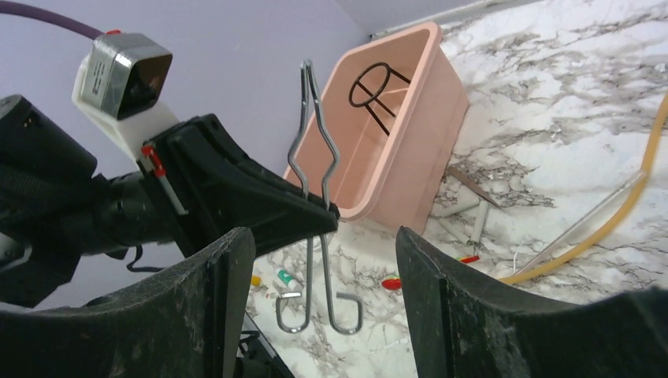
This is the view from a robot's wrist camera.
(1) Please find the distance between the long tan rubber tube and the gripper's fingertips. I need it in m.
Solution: 0.308
